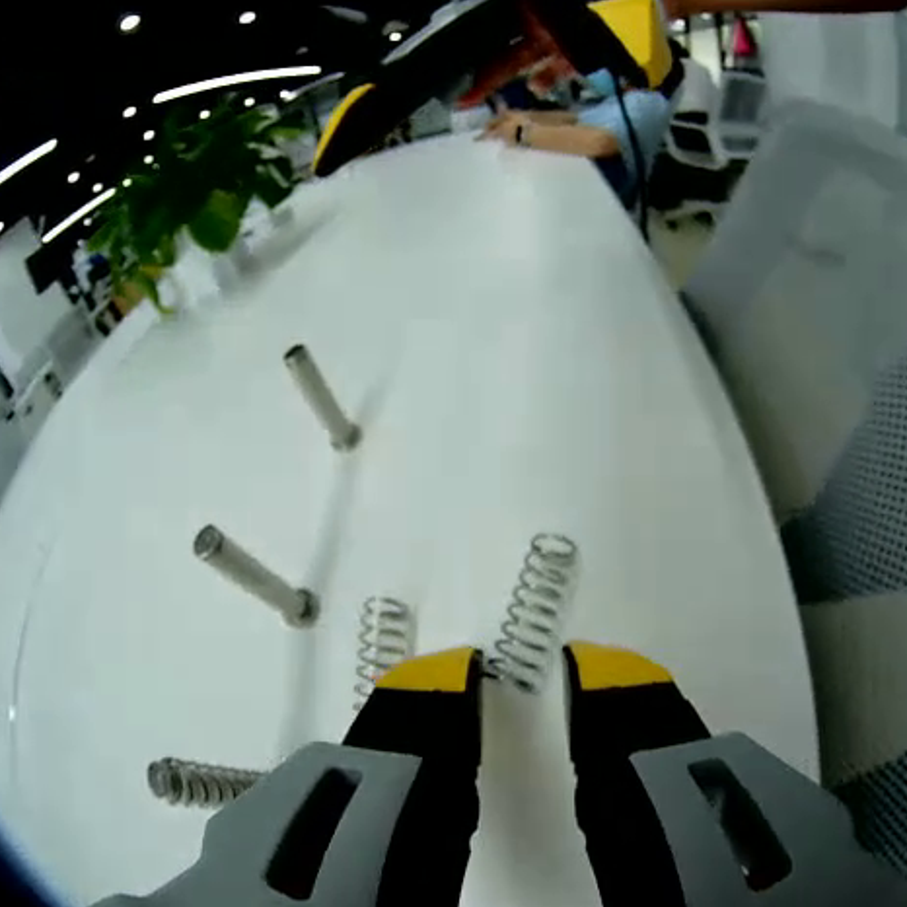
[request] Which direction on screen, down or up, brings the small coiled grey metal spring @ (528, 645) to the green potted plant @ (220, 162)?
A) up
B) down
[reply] A
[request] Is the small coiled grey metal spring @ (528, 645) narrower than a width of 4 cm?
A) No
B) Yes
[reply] B
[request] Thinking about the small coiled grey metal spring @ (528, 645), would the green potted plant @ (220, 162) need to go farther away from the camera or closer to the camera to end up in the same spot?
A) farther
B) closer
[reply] B
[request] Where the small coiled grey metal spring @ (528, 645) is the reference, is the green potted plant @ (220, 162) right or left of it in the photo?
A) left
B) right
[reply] A
